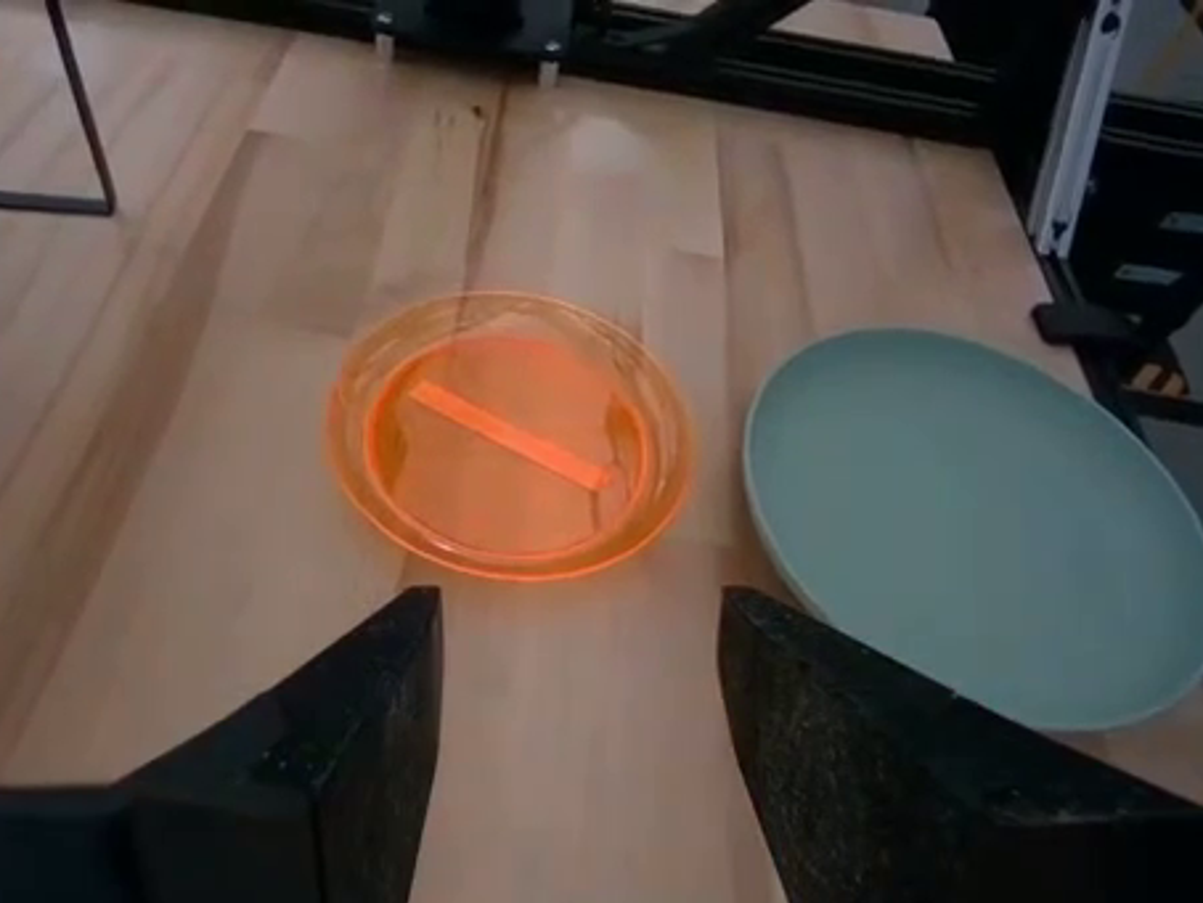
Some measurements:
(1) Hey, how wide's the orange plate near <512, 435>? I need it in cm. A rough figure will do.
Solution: 17 centimeters
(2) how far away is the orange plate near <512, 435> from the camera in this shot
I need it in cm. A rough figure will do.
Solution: 39 centimeters
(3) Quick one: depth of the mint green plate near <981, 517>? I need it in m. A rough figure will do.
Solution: 0.39 meters
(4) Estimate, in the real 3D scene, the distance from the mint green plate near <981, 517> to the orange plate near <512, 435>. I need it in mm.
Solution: 218 millimeters
